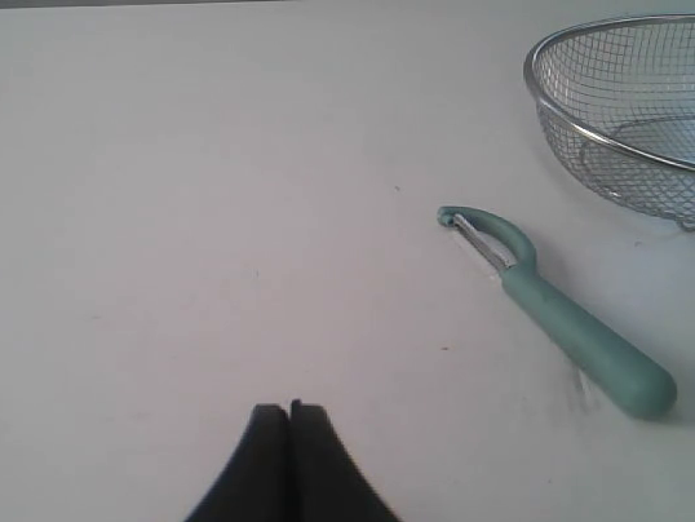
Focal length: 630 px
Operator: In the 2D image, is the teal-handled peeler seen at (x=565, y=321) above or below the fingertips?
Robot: Above.
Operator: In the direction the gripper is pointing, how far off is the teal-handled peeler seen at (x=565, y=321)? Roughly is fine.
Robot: Roughly 0.17 metres.
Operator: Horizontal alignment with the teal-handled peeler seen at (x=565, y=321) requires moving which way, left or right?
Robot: Right.
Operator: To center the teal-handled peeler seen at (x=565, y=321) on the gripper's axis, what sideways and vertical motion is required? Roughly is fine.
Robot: Right 0.13 metres and down 0.05 metres.
